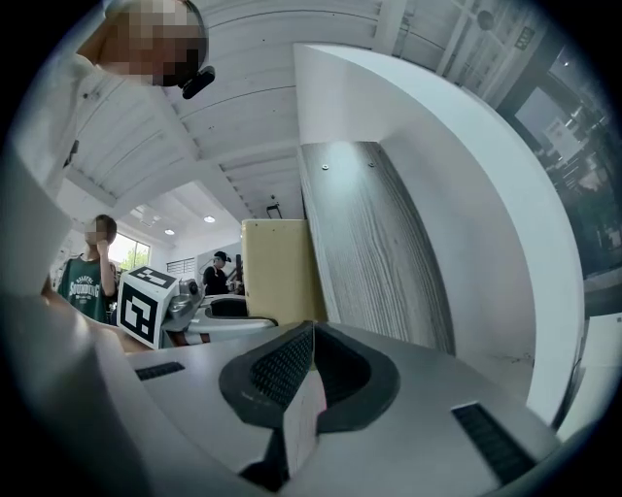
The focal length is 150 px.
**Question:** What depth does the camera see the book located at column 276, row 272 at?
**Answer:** It's 15.6 cm away.

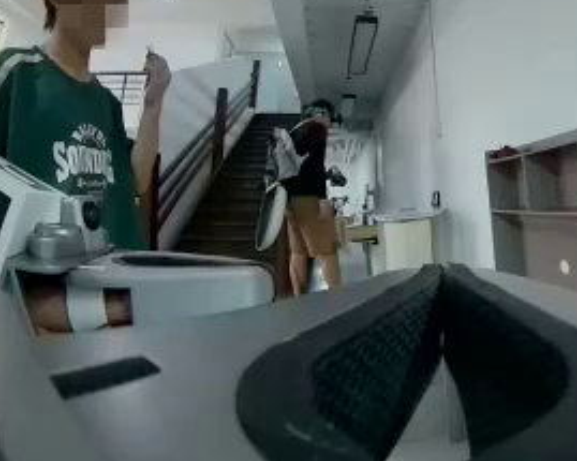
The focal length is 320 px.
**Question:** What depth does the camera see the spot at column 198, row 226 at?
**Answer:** It's 429.8 cm away.

